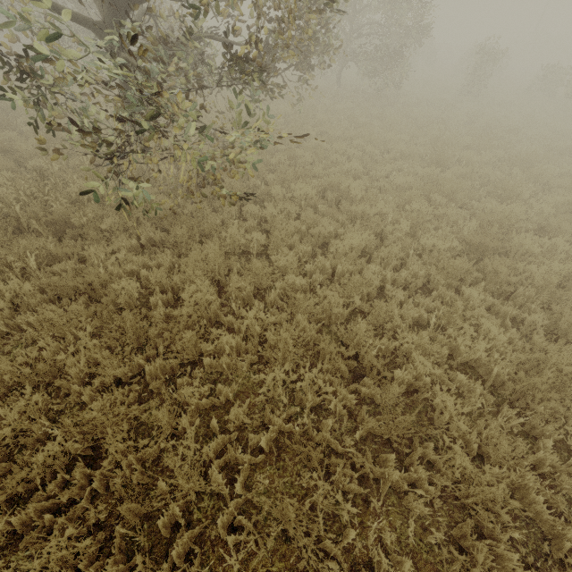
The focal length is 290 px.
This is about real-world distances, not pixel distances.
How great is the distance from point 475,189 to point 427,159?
7.33ft

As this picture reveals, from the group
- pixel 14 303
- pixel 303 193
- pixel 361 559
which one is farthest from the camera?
pixel 303 193

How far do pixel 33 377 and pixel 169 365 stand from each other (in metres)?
1.93

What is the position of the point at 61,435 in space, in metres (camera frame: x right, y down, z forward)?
(-2.68, 1.79, 3.41)

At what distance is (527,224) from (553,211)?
0.74 meters

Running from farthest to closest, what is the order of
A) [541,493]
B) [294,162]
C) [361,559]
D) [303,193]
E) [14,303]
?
[294,162] > [303,193] > [14,303] > [541,493] > [361,559]

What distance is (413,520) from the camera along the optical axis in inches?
120

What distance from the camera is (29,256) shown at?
4891mm

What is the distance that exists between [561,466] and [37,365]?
21.7 ft

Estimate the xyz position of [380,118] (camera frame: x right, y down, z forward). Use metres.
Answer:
(4.56, -8.11, 13.84)

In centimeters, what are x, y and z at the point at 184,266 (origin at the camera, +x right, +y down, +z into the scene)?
(-182, -35, 514)

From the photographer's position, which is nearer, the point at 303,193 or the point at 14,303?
the point at 14,303

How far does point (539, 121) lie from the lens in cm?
1445

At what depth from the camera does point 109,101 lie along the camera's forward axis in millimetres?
3664

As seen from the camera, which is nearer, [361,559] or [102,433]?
[361,559]

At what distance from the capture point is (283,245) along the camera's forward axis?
5.93 m

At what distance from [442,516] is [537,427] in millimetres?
1742

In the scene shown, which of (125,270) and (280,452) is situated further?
(125,270)

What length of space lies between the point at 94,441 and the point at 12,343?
91.0 inches

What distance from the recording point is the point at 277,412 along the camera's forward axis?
3.61 meters

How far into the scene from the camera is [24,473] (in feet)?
9.29

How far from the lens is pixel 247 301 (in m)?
5.12

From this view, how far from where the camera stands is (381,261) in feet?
20.2
